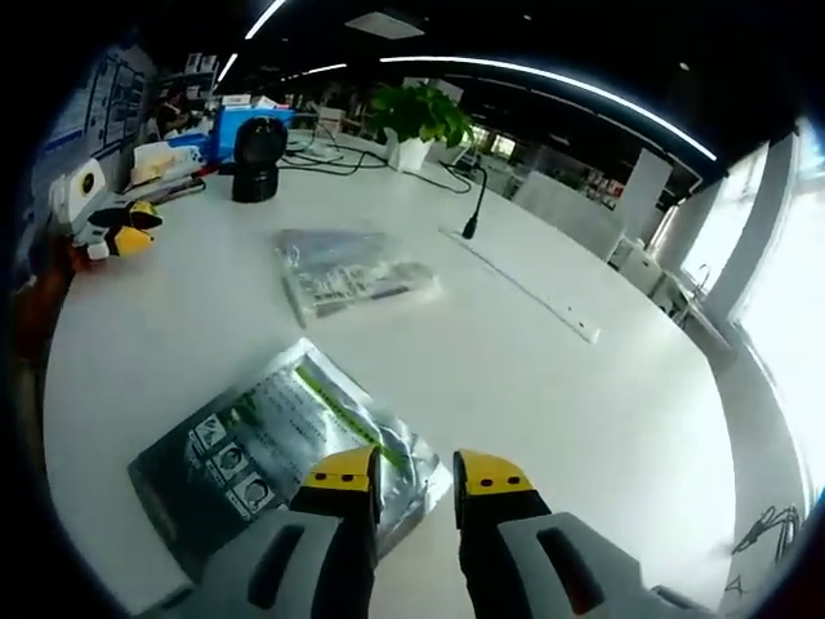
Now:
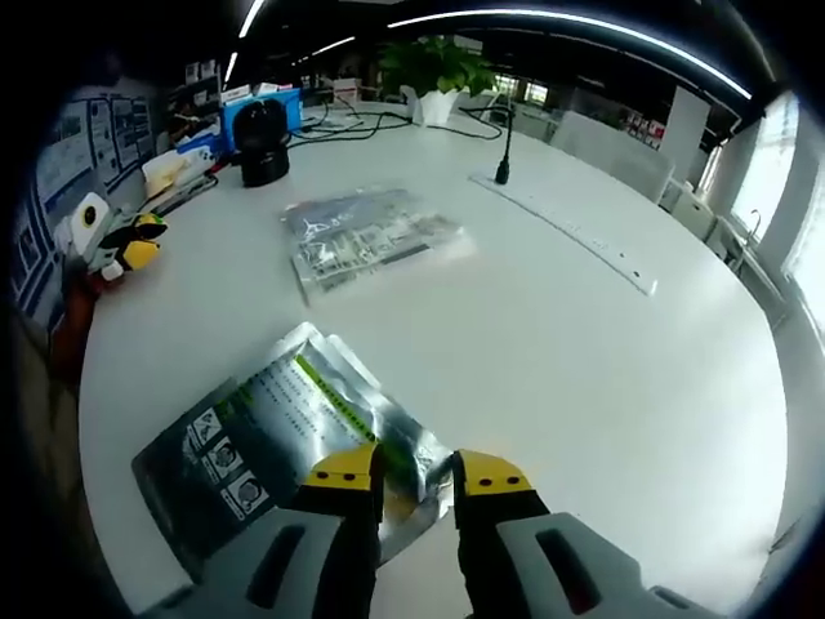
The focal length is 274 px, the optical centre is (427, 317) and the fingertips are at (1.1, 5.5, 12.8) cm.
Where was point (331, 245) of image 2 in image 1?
[325, 275]
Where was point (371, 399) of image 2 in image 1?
[368, 406]
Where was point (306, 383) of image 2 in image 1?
[307, 392]
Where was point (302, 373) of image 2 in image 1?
[303, 383]
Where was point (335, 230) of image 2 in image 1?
[326, 261]
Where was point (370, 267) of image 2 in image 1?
[361, 300]
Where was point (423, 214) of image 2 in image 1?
[402, 259]
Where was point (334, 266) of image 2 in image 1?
[330, 295]
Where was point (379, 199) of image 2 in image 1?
[365, 240]
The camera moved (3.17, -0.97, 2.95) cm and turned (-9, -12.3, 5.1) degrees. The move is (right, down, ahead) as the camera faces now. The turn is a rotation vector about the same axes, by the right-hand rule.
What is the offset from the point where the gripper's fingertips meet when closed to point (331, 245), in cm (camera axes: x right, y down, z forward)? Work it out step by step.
Same point in image 1: (325, 275)
Lens distortion: small
Without the rotation = (325, 275) rotated by (9, 12.3, -5.1) degrees = (381, 240)
Shift in x = 381 - 331 = 50 px
Pixels from centre = 381 - 427 = -46 px
Depth = (focal length · move right - pixels from centre · move ahead) / shift = (274 · 3.17 - (-46) · 2.95) / 50 = (868.58 - (-135.7)) / 50 = 1004.28 / 50 = 20.1 cm
Right of the camera ≈ -7.5 cm
Down from the camera ≈ -5.7 cm
Offset = (right, down, depth) - fingertips = (-7.5, -5.7, 20.1) - (1.1, 5.5, 12.8) = (-8.6, -11.2, 7.3) cm
Between the fingers? no
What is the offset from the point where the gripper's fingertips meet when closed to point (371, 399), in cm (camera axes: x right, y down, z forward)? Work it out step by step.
Same point in image 1: (368, 406)
Lens distortion: small
Without the rotation = (368, 406) rotated by (9, 12.3, -5.1) degrees = (435, 361)
Shift in x = 435 - 371 = 64 px
Pixels from centre = 435 - 427 = 8 px
Depth = (focal length · move right - pixels from centre · move ahead) / shift = (274 · 3.17 - 8 · 2.95) / 64 = (868.58 - 23.6) / 64 = 844.98 / 64 = 13.2 cm
Right of the camera ≈ -2.8 cm
Down from the camera ≈ 4.1 cm
Offset = (right, down, depth) - fingertips = (-2.8, 4.1, 13.2) - (1.1, 5.5, 12.8) = (-3.9, -1.4, 0.4) cm
Between the fingers? maybe
